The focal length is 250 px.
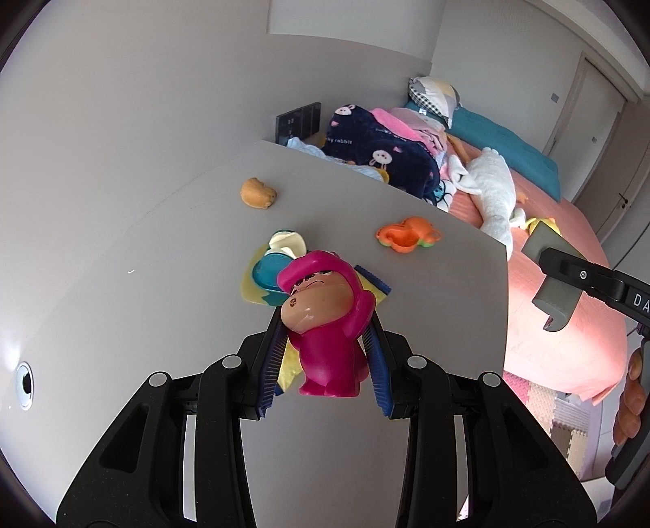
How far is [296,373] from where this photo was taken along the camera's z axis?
0.608ft

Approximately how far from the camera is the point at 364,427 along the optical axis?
170 millimetres

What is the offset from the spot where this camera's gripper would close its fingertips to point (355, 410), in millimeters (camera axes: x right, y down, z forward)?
(24, 90, 49)

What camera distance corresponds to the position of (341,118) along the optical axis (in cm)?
54.3

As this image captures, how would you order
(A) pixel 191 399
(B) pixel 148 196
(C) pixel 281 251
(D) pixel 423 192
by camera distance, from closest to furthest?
(A) pixel 191 399 < (C) pixel 281 251 < (B) pixel 148 196 < (D) pixel 423 192

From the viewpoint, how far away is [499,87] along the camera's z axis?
1677 mm

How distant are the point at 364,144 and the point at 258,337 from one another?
552mm

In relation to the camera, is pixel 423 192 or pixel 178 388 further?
pixel 423 192

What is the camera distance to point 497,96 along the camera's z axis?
1.767 meters

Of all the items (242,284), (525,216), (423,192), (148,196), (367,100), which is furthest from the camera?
(525,216)

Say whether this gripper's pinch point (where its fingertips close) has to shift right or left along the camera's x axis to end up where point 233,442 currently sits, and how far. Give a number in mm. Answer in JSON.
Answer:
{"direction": "left", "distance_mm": 22}

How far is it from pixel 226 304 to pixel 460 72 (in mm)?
2946

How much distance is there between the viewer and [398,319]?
0.239 m

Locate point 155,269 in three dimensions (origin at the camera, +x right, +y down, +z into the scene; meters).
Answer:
(-0.192, 0.011, 0.234)

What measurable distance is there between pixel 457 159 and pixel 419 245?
32.98 inches

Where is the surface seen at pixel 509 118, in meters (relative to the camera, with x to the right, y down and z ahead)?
(1.994, -1.533, 1.861)

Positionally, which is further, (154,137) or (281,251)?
(154,137)

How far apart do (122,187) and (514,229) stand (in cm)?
127.2

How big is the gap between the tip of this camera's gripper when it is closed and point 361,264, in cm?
15.5

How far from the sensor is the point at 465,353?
0.221 meters

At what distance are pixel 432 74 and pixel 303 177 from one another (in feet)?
8.882

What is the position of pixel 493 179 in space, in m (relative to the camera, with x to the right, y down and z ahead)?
(0.691, -0.328, 0.834)

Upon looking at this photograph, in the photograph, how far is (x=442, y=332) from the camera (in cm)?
23.5

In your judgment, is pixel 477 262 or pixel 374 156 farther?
pixel 374 156

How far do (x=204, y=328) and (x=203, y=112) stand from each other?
0.302 meters

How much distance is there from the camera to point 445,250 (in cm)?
31.2

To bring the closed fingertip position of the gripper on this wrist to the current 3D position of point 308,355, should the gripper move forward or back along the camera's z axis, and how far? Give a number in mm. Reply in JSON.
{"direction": "back", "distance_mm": 41}
